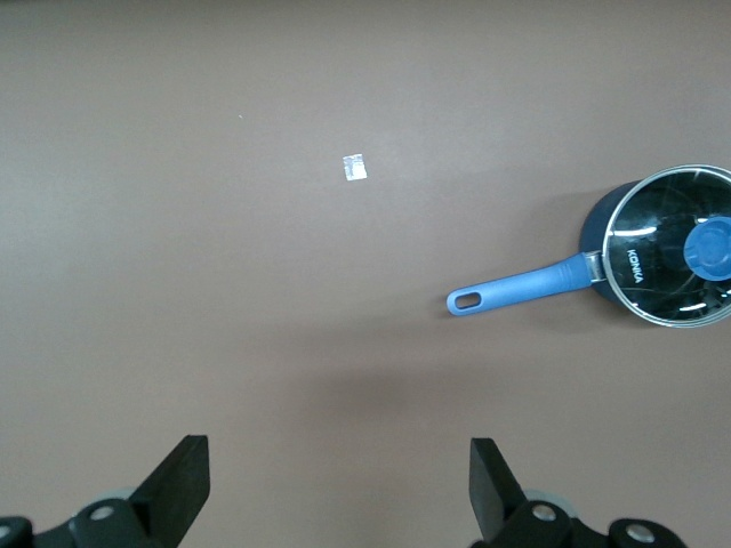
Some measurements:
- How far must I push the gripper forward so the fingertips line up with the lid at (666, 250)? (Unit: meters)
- Looks like 0.292 m.
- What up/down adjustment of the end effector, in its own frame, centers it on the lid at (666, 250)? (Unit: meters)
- Shift 0.066 m up.
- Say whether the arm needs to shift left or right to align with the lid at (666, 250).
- It's right for the lid at (666, 250).
